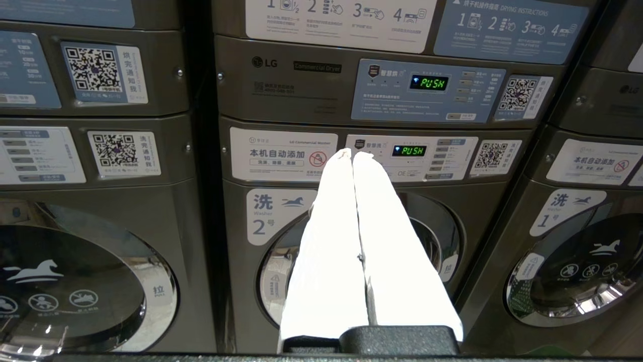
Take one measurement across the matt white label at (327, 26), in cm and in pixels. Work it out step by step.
True size ~ 28.5 cm
Edge pixels: (246, 26), (430, 26)
Size in the image = 430 - 246 = 184 px
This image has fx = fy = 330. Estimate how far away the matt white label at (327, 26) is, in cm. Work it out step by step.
Distance = focal length * true size / size in the image = 330 * 28.5 / 184 = 51.1 cm
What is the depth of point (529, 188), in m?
0.791
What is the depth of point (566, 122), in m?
0.696
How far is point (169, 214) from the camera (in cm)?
66.0
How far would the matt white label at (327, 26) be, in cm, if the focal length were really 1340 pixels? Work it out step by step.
Distance = focal length * true size / size in the image = 1340 * 28.5 / 184 = 207.6 cm
